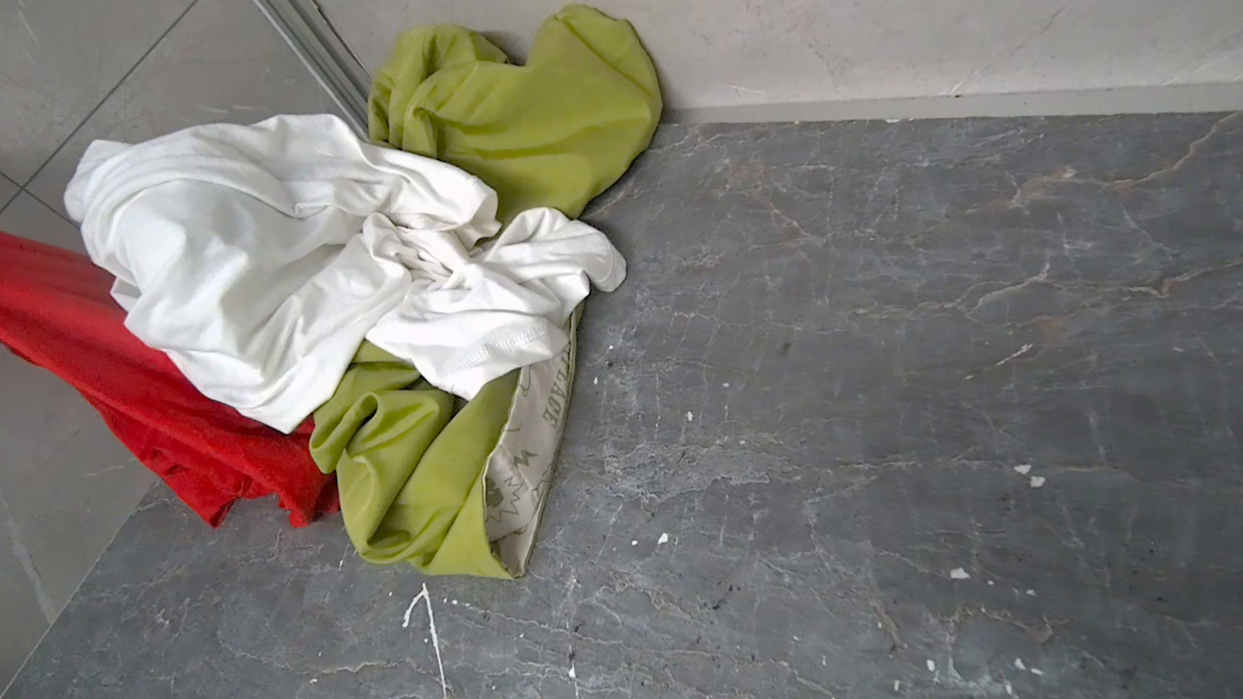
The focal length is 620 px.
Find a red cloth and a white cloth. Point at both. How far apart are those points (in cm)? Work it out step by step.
Red cloth: at (30, 291), depth ≈ 36.2 cm
White cloth: at (281, 241), depth ≈ 39.9 cm
Gap in the image plane ≈ 13.1 cm
Depth gap = 39.9 - 36.2 = 3.7 cm
Distance = √(gap in the image plane² + depth gap²) = √(13.1² + 3.7²) = 13.6 cm
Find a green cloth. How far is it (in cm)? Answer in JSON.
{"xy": [546, 126], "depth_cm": 46.0}
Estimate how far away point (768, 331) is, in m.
0.360
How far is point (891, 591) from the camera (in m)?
0.272
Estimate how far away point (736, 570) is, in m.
0.304
